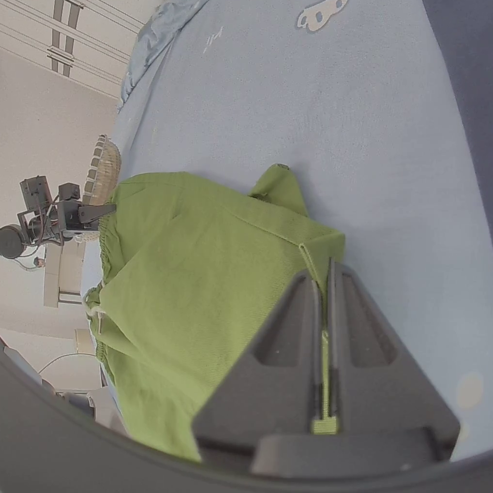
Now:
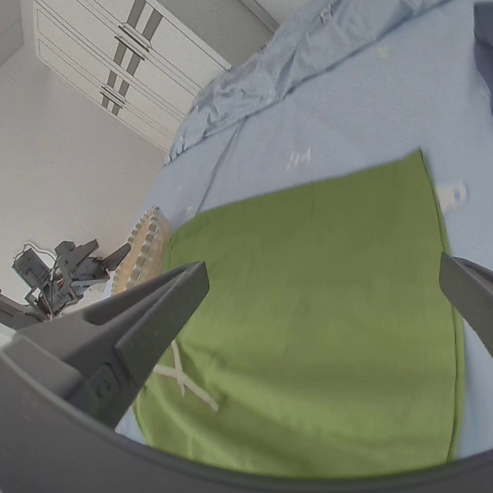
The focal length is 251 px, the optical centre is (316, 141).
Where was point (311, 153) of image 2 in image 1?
[223, 29]
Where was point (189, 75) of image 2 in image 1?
[132, 14]
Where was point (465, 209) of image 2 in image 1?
[345, 11]
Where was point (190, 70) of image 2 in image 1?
[132, 9]
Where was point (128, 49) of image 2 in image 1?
[65, 1]
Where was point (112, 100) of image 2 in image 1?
[61, 61]
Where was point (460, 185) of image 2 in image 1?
out of view
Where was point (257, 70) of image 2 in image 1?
out of view
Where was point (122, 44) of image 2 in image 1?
out of view
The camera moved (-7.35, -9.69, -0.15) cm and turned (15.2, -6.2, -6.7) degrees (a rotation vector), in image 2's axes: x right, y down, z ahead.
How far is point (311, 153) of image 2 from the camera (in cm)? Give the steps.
In image 1: (223, 29)
Lens distortion: too large to triangulate
Estimated depth ≈ 37.5 cm
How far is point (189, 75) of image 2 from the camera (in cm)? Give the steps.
In image 1: (132, 14)
Lens distortion: too large to triangulate
Estimated depth ≈ 141.0 cm
